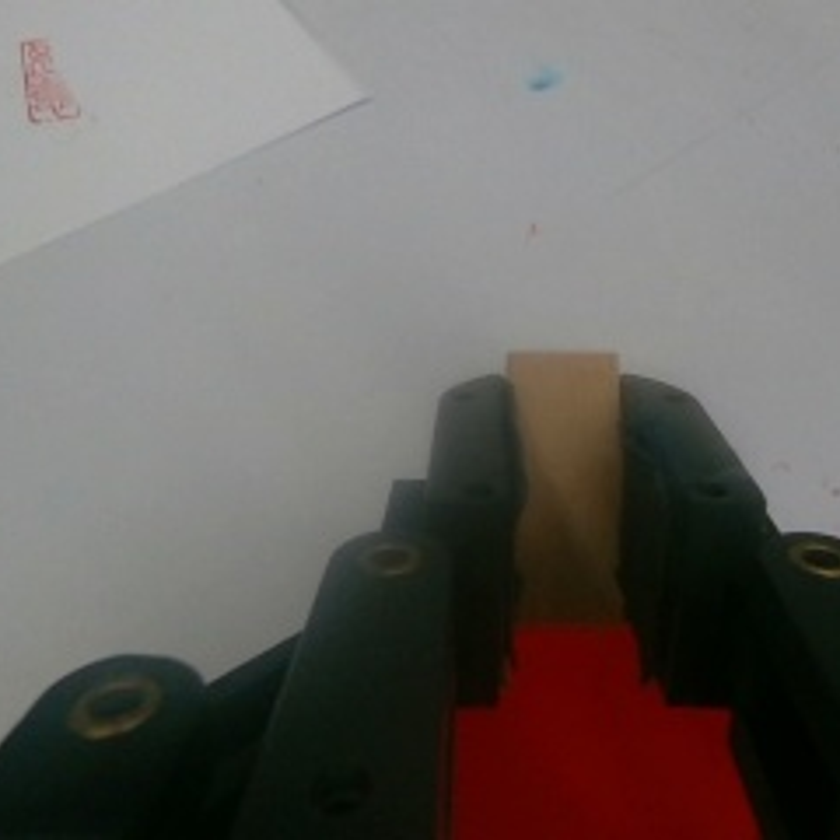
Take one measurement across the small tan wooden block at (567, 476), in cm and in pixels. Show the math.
Actual span ≈ 3.5 cm
Edge pixels: (563, 353), (573, 619)
Apparent span = √((573 − 563)² + (619 − 353)²) = 266 px
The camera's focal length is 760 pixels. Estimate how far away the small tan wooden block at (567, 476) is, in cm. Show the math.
Distance from the camera = focal length × actual span / apparent span = 760 × 3.5 / 266 = 10.0 cm
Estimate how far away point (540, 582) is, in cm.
9.4
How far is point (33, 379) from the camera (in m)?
0.169
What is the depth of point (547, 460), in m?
0.098
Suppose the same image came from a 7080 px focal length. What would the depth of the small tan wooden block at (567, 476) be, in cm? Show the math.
Distance from the camera = focal length × actual span / apparent span = 7080 × 3.5 / 266 = 93.2 cm
